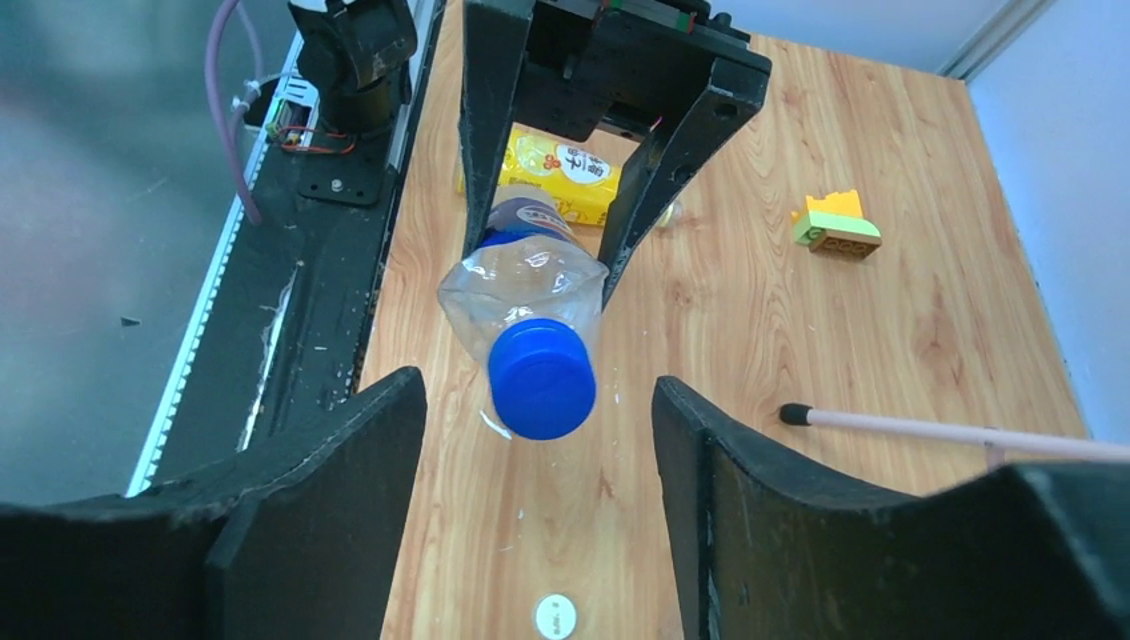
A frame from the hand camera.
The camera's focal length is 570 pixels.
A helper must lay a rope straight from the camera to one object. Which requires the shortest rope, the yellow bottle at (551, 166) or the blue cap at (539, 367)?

the blue cap

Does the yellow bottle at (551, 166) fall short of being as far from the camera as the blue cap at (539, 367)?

no

